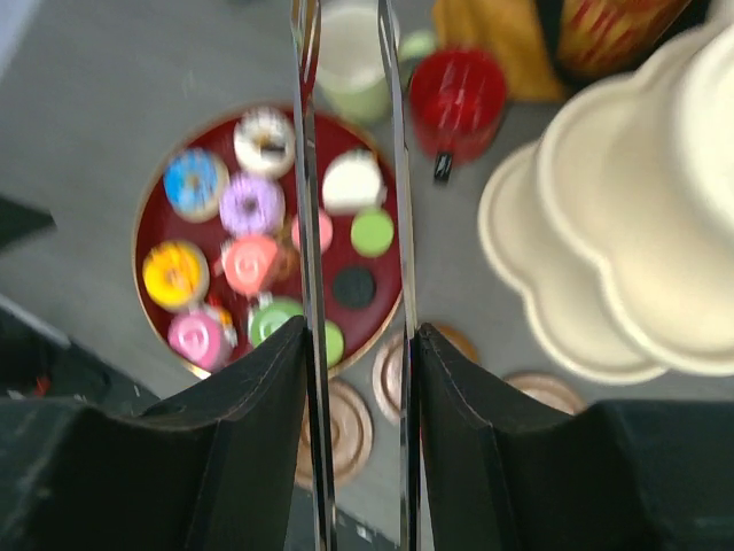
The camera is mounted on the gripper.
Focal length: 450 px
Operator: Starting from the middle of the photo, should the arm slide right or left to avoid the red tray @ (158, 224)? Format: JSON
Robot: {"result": "right"}
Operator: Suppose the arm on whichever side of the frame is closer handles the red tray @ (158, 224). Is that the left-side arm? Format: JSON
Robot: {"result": "yes"}
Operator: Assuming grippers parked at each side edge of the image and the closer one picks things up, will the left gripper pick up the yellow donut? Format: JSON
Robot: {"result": "yes"}
